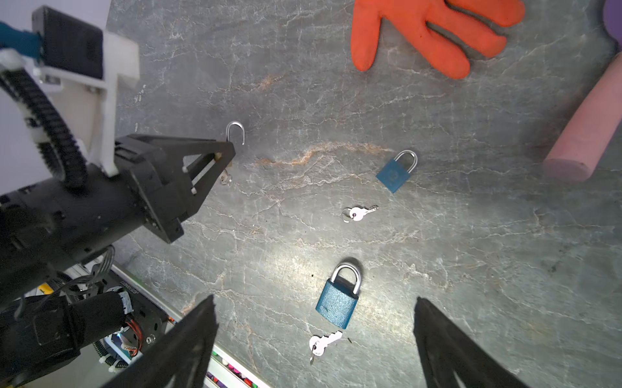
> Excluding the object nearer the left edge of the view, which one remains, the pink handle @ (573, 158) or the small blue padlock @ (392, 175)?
The pink handle.
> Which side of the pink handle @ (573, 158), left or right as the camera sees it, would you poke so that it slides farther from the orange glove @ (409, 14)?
Left.
